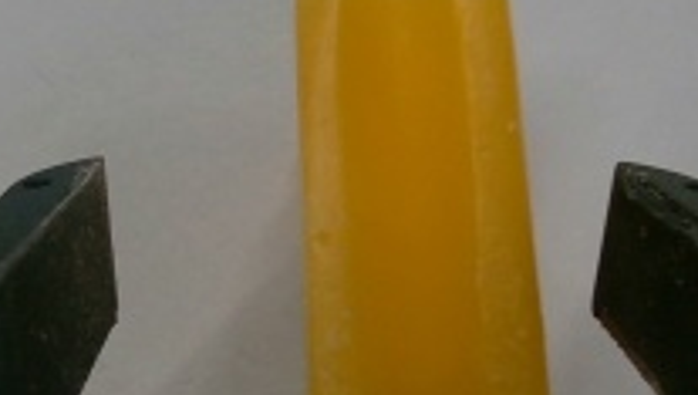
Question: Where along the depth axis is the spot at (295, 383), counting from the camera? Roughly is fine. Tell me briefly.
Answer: Somewhere near 15 centimetres.

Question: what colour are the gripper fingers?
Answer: They're dark, close to black.

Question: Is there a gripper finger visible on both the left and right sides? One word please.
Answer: Yes

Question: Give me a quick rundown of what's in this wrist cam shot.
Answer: A long yellow-orange object with ridged edges sits on a plain pale grey surface, between two dark gripper fingers.

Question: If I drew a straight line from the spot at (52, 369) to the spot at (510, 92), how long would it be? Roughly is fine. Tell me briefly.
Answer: That's roughly 7 centimetres.

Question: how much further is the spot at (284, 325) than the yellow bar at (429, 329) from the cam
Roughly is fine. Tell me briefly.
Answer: It's 7 centimetres deeper.

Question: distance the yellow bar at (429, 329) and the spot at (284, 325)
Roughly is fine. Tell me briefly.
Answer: 7 centimetres

